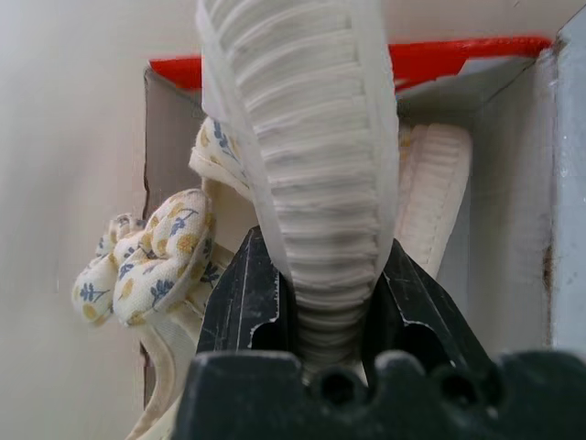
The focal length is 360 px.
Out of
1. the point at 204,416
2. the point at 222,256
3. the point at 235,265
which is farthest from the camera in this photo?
the point at 222,256

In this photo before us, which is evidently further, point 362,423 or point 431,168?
point 431,168

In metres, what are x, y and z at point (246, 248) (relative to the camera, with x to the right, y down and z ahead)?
(-0.009, 0.006, 0.074)

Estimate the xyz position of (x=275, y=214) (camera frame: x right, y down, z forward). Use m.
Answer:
(-0.002, -0.001, 0.061)

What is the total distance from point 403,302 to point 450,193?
9.1 cm

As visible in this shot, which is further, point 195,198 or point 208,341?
point 195,198

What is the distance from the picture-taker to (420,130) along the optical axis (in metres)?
0.145

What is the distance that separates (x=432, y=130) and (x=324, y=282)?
10.6 centimetres

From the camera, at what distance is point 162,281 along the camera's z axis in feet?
0.348

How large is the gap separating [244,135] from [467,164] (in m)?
0.109

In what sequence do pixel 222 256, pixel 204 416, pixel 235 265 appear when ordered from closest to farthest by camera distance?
1. pixel 204 416
2. pixel 235 265
3. pixel 222 256

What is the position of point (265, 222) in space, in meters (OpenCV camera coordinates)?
(-0.004, 0.000, 0.063)

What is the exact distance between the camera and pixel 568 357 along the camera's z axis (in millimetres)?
57

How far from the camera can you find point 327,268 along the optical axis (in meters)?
0.062

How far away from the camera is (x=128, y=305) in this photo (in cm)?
10.8

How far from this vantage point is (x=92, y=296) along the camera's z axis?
0.129 meters

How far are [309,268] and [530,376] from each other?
0.038 m

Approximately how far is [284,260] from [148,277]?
0.062 meters

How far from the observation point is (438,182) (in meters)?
0.140

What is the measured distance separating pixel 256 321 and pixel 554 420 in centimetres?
4.4

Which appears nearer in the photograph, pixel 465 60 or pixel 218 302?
pixel 218 302

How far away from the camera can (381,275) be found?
0.065 meters

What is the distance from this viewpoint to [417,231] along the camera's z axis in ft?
0.455
